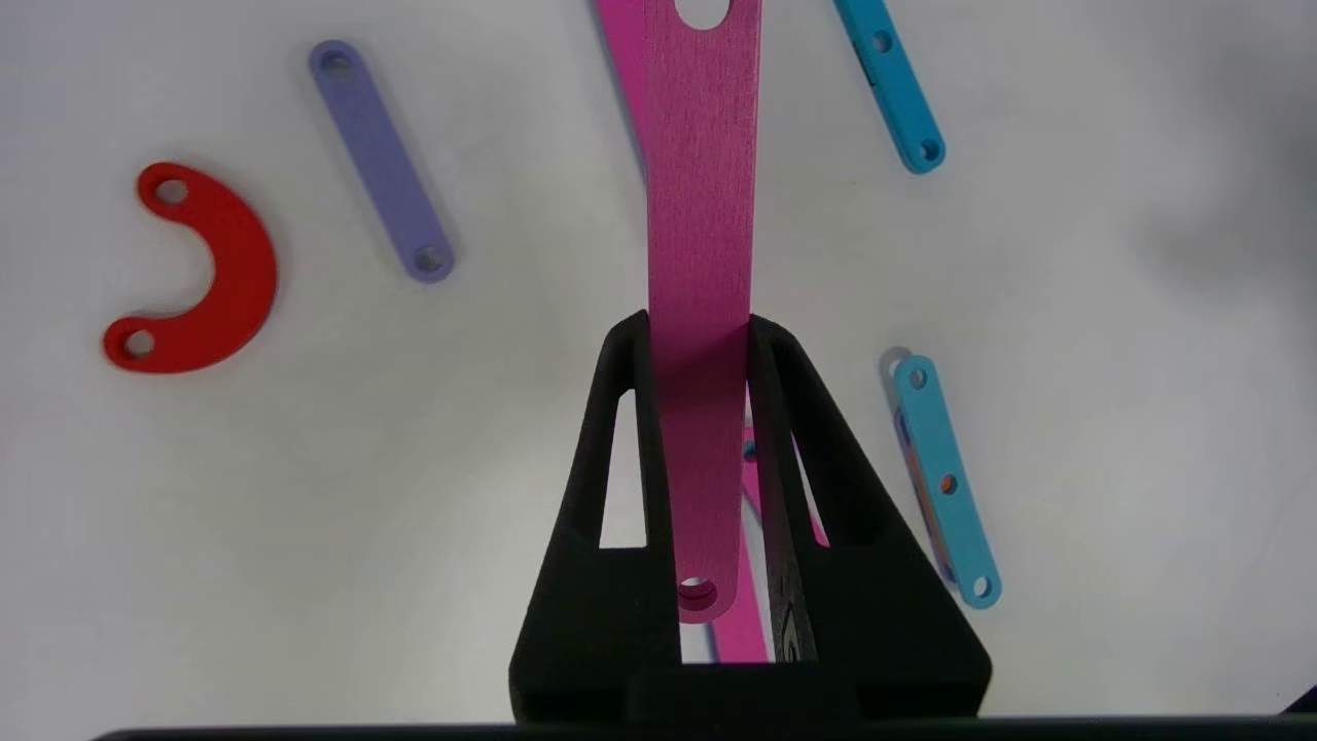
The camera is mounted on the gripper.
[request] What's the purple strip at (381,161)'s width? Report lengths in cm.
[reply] 1.8 centimeters
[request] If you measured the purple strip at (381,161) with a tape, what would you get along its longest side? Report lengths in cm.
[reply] 9.1 centimeters
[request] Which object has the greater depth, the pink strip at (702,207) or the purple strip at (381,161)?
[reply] the purple strip
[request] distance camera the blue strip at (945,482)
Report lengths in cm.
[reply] 29.6 centimeters
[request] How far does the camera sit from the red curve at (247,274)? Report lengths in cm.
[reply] 22.2 centimeters
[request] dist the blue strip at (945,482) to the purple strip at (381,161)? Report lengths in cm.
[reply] 26.6 centimeters
